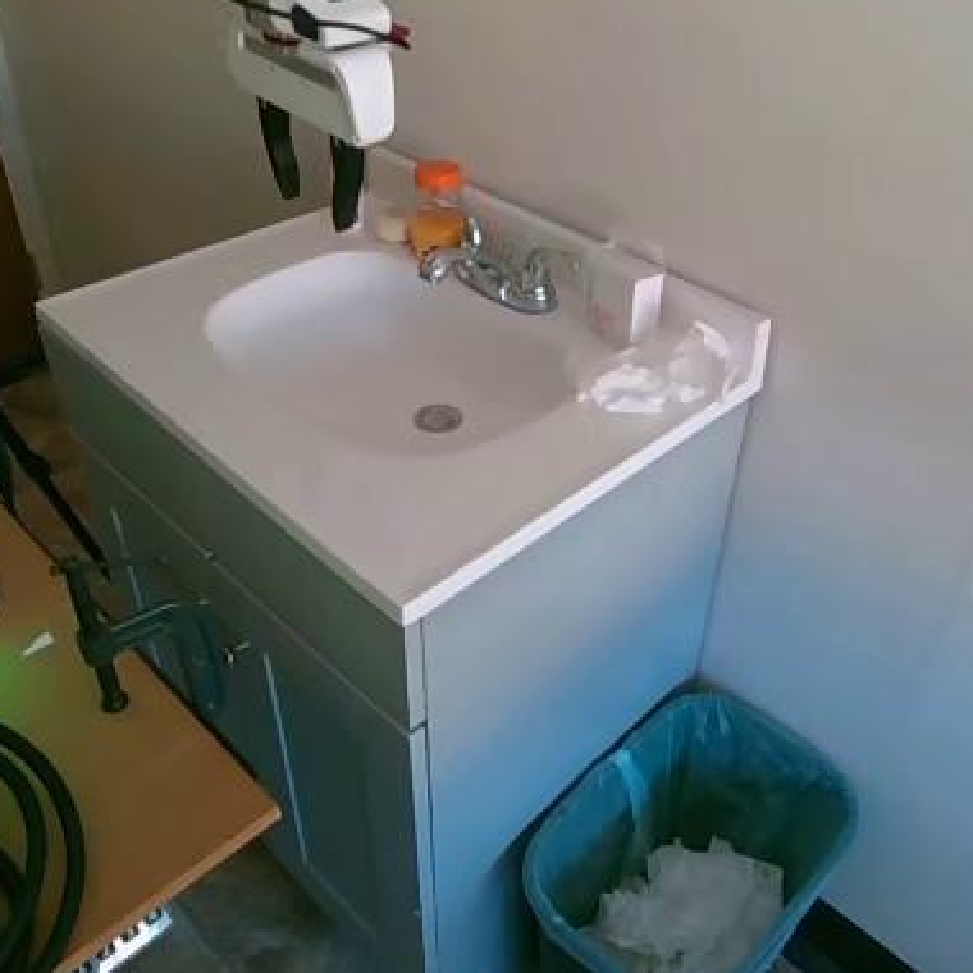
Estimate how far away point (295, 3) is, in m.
0.78
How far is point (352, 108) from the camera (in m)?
0.80
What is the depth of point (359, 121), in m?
0.81
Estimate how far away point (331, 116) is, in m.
0.83
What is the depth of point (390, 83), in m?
0.81
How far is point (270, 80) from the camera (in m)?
0.87
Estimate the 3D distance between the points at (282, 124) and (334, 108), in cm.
11.8
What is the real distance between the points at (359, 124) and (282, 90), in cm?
10.8
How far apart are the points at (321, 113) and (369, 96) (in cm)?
5.9
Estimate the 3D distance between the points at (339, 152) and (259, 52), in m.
0.12
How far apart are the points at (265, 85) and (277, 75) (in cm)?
2.7
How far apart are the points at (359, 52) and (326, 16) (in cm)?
3.6
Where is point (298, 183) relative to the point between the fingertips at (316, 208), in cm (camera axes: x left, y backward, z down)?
2.2, -2.1, -2.9
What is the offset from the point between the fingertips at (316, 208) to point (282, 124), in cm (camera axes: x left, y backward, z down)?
2.6, 2.1, -7.3
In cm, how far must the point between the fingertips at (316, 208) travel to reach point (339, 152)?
9.7
